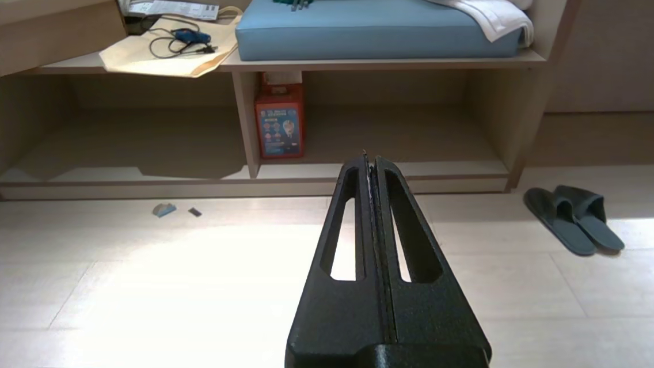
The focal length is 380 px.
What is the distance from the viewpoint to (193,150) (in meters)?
1.270

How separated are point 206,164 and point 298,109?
34.4 centimetres

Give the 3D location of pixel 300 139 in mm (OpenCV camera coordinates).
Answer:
(-81, -143, 1185)

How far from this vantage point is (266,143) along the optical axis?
1.189 m

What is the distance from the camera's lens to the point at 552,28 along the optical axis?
90.2cm

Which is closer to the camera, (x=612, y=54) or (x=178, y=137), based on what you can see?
(x=178, y=137)

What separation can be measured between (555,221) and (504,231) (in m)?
0.156

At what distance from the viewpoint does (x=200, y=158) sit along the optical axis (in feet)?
4.029

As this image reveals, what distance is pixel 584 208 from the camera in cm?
103.7

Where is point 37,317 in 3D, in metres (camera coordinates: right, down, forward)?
(-0.660, 0.304, 0.863)

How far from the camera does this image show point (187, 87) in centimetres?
147.7

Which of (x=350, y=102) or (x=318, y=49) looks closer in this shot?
(x=318, y=49)

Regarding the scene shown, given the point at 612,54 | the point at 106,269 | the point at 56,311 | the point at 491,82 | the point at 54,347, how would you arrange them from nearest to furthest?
1. the point at 54,347
2. the point at 56,311
3. the point at 106,269
4. the point at 491,82
5. the point at 612,54

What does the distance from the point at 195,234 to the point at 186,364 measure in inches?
15.22

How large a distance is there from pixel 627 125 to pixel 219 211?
161.4 cm

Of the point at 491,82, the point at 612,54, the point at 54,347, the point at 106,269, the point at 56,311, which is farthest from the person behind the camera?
the point at 612,54

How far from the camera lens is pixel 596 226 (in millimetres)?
1019

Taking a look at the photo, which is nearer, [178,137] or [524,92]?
[524,92]

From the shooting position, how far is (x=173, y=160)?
4.005 ft

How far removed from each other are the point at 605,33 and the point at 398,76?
80.7cm

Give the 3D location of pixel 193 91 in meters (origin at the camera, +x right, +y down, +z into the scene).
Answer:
(-0.526, -0.364, 1.486)

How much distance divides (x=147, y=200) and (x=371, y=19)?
0.853 m

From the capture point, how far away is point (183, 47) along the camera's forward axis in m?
1.009
